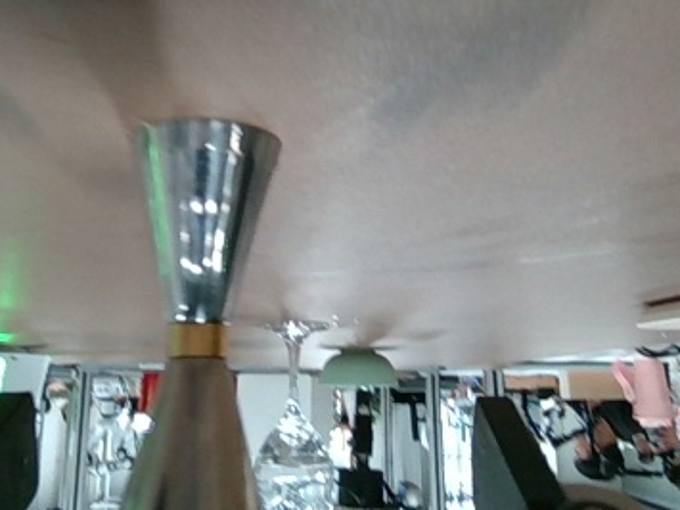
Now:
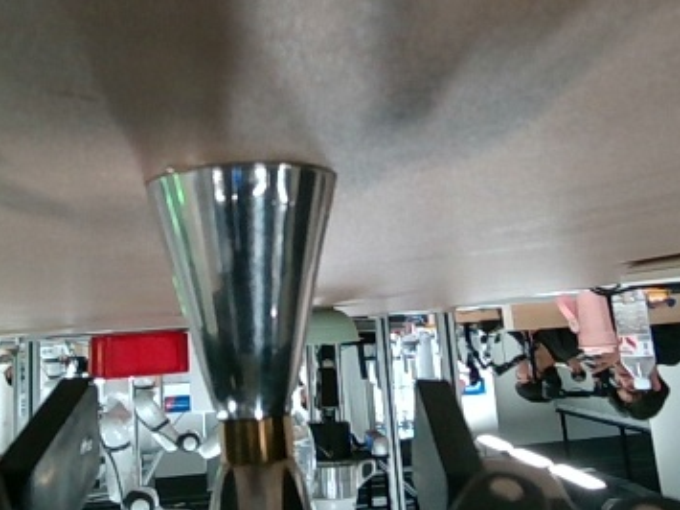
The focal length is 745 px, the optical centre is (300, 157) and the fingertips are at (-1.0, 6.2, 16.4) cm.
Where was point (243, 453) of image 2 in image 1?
[181, 350]
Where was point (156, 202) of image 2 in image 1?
[136, 154]
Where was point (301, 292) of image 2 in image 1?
[243, 232]
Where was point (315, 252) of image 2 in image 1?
[257, 203]
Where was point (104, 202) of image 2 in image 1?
[103, 158]
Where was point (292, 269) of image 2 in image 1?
[236, 211]
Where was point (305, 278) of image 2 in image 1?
[248, 224]
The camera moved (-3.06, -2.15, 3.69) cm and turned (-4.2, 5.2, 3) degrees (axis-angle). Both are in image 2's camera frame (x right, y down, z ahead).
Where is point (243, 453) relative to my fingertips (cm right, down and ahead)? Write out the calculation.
Same point in image 1: (181, 350)
Lens distortion: small
Without the rotation = (181, 350) rotated by (4.2, -5.2, -3) degrees = (122, 303)
Parallax in y = 303 - 453 = -150 px
Pixels from centre = 303 - 157 = 146 px
Depth = (focal length * move down - pixels from centre * move ahead) / parallax = (745 * (-2.15) - 146 * 3.69) / (-150) = (-1601.75 - 538.74) / (-150) = -2140.49 / (-150) = 14.3 cm
Right of the camera = (x - centre x) * depth / focal length = (243 - 300) * 14.3 / 745 = -1.1 cm
Down from the camera = (y - centre y) * depth / focal length = (453 - 157) * 14.3 / 745 = 5.7 cm
Offset = (right, down, depth) - fingertips = (-1.1, 5.7, 14.3) - (-1.0, 6.2, 16.4) = (-0.1, -0.5, -2.1) cm
Would closing now pinch that exact spot? yes
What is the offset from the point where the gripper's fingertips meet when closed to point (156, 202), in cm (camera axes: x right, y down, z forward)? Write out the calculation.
Same point in image 1: (136, 154)
Lens distortion: small
Without the rotation = (136, 154) rotated by (4.2, -5.2, -3) degrees = (62, 109)
Parallax in x = 62 - 156 = -94 px
Pixels from centre = 62 - 300 = -238 px
Depth = (focal length * move right - pixels from centre * move ahead) / parallax = (745 * (-3.06) - (-238) * 3.69) / (-94) = (-2279.7 - (-878.22)) / (-94) = -1401.48 / (-94) = 14.9 cm
Right of the camera = (x - centre x) * depth / focal length = (156 - 300) * 14.9 / 745 = -2.9 cm
Down from the camera = (y - centre y) * depth / focal length = (202 - 157) * 14.9 / 745 = 0.9 cm
Offset = (right, down, depth) - fingertips = (-2.9, 0.9, 14.9) - (-1.0, 6.2, 16.4) = (-1.9, -5.3, -1.5) cm
Would closing now pinch that exact spot? no
